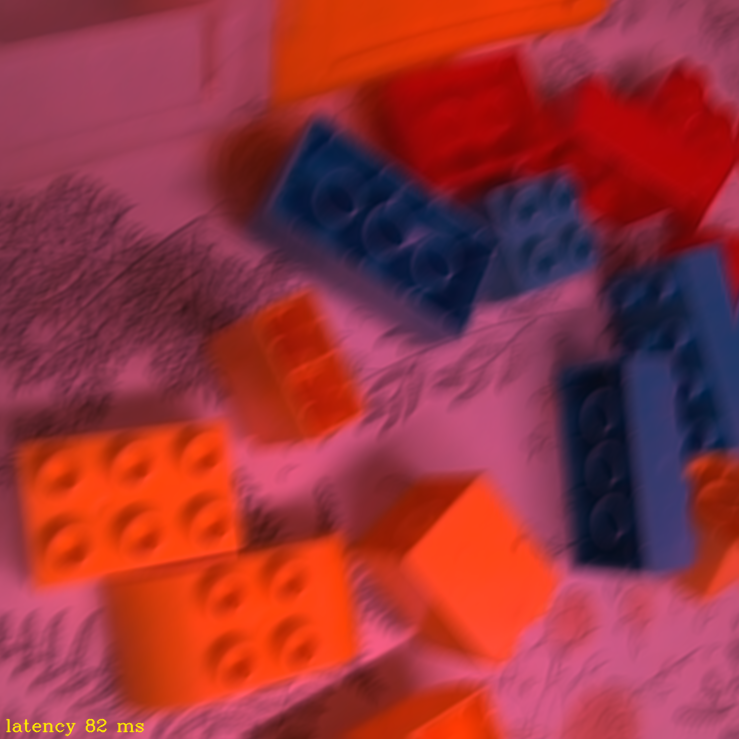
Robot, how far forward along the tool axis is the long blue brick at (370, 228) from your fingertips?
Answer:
Approximately 15.4 centimetres.
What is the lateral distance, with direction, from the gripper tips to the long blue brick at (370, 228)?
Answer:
0.6 centimetres right.
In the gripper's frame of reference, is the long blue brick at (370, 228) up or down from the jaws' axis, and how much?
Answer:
1.5 centimetres up.
